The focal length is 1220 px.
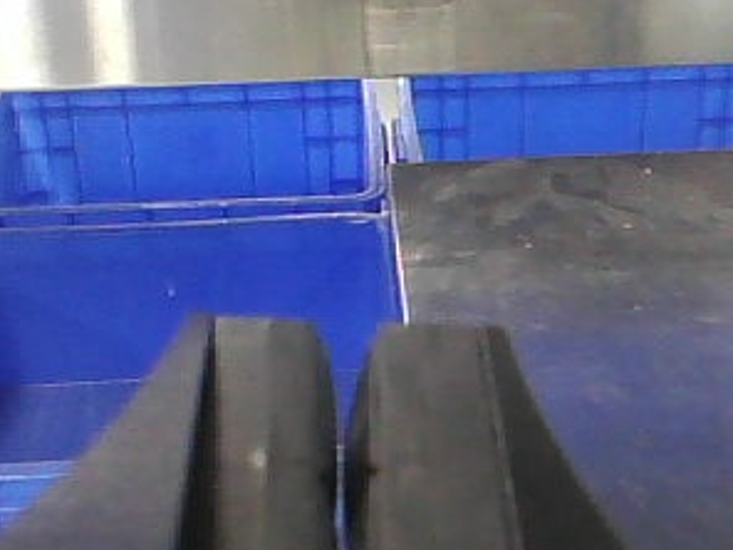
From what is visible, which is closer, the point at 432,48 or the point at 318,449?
the point at 318,449

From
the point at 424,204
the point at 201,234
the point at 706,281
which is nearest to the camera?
the point at 706,281

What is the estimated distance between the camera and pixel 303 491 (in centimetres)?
9.9

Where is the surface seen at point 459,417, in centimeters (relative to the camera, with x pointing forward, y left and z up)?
(10.1, -0.7, -1.1)

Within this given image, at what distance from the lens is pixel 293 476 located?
0.100 m

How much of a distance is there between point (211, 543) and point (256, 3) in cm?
49.2

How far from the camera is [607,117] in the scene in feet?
4.304

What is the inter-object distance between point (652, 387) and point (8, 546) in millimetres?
387

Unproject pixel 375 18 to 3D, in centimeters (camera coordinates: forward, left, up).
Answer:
(56.4, -0.4, 12.0)

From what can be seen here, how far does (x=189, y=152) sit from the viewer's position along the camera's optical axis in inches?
54.92

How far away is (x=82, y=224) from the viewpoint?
3.556 ft

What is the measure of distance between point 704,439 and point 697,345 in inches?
2.12

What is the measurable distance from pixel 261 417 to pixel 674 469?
0.326m

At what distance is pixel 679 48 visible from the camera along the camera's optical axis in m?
0.575

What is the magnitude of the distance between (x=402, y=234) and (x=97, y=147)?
36.06 inches

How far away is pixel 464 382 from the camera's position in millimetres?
106

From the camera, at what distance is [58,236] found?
1070 mm

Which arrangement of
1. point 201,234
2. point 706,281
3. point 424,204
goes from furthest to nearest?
point 201,234, point 424,204, point 706,281

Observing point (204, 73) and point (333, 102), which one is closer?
point (204, 73)

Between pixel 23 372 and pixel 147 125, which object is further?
pixel 147 125

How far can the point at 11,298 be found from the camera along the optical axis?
109.5 centimetres

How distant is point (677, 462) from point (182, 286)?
0.744m

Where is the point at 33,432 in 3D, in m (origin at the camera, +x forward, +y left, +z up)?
(1.081, 0.291, -0.137)
